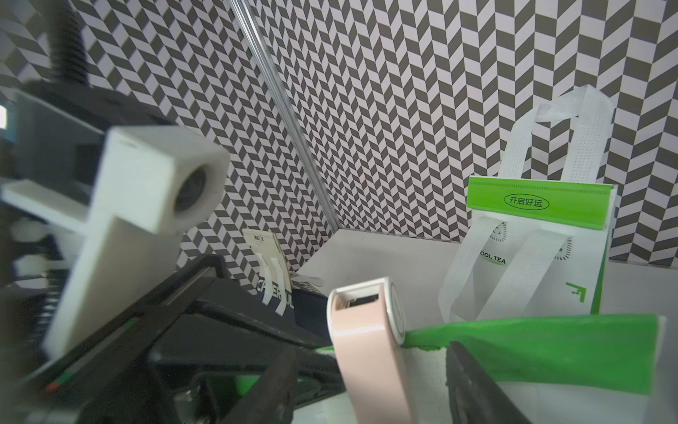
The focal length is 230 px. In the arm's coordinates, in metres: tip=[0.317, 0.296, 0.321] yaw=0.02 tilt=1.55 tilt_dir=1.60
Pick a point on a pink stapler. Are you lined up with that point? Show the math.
Pink stapler: pixel (367, 340)
Spot straight below the gripper: (359, 356)
Error right in the image ≈ 0.006 m
Error up in the image ≈ -0.001 m
Image right, in the arm's axes = (cos(yaw), sin(yaw)) = (cos(0.02), sin(0.02)) = (1.000, 0.020)
Image up, in the arm's axes = (-sin(yaw), cos(yaw)) = (-0.020, 1.000)
Move = error right × image right + error up × image up = 0.006 × (1.000, 0.020) + (-0.001) × (-0.020, 1.000) = (0.006, -0.001) m
Target = tip + move = (0.317, 0.296) + (0.006, -0.001) = (0.323, 0.295) m
Length of the move = √(0.006² + (-0.001)²) = 0.006 m
Lined up (within 0.02 m)? 0.006 < 0.02, so yes
